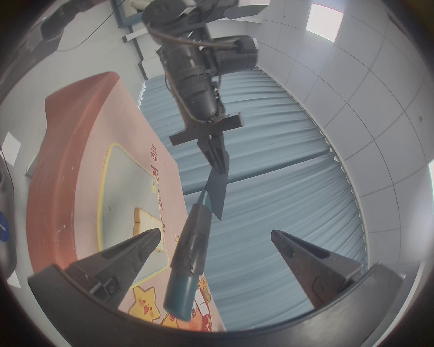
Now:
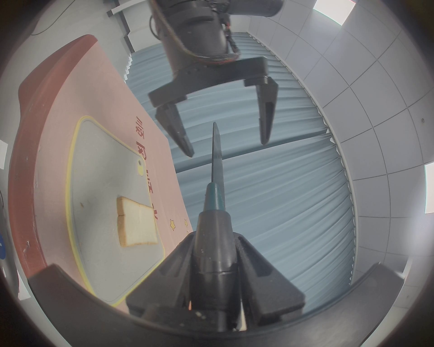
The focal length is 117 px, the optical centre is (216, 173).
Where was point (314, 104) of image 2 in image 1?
[315, 124]
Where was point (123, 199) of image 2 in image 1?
[140, 210]
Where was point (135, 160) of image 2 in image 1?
[150, 181]
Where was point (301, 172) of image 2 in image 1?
[306, 193]
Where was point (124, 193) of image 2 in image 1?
[140, 205]
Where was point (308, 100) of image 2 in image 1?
[309, 122]
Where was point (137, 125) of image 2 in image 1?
[152, 151]
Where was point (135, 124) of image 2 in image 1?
[151, 150]
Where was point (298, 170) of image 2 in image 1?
[303, 192]
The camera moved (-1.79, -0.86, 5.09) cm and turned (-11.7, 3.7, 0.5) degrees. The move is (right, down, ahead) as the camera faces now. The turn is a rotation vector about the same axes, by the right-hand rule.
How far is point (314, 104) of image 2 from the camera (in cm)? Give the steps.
In image 1: (315, 124)
Lens distortion: too large to triangulate
Estimated depth ≈ 138.3 cm
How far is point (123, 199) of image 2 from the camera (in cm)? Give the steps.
In image 1: (140, 210)
Lens distortion: too large to triangulate
Estimated depth ≈ 15.3 cm
